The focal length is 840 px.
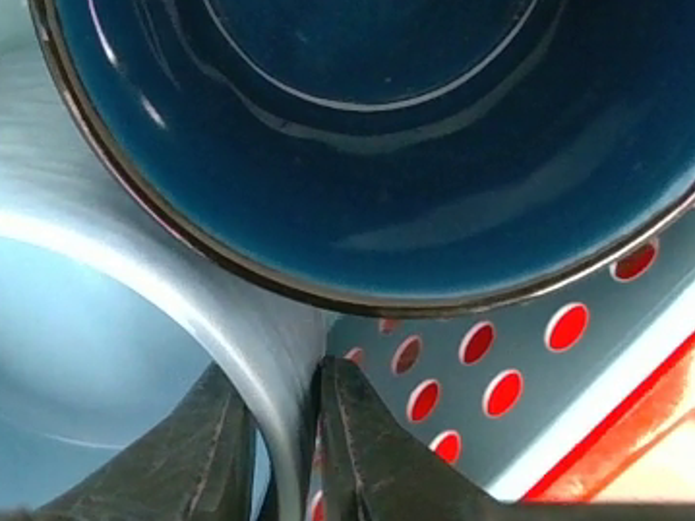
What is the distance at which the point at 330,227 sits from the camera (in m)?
0.117

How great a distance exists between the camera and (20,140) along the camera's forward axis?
11.4 cm

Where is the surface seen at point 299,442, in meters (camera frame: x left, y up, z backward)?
(0.007, -0.025, -0.117)

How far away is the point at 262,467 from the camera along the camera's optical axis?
12.5 cm

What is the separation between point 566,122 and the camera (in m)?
0.126

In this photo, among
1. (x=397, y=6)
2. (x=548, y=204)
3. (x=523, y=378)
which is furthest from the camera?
(x=397, y=6)

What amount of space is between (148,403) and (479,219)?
0.303 ft

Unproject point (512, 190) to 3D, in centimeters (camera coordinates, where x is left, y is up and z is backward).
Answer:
(-2.3, 1.0, -12.1)

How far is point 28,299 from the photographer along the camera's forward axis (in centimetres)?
16.8

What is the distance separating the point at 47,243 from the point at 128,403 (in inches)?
3.32

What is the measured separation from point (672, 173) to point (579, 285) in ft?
0.111

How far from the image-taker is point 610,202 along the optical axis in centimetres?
11.3

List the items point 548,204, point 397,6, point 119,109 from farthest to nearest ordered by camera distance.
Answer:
1. point 397,6
2. point 548,204
3. point 119,109

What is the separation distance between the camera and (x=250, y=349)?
0.111 metres

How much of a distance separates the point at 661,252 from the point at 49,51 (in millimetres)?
89

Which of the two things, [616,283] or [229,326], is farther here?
[616,283]

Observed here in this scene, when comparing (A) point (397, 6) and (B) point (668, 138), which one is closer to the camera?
(B) point (668, 138)

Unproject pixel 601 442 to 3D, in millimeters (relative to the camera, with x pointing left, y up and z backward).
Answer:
(-39, -28, -132)

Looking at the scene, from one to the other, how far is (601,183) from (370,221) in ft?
0.104

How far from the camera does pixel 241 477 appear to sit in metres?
0.101

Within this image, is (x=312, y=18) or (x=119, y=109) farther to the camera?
(x=312, y=18)

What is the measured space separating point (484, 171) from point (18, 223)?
0.219ft

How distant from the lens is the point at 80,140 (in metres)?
0.118
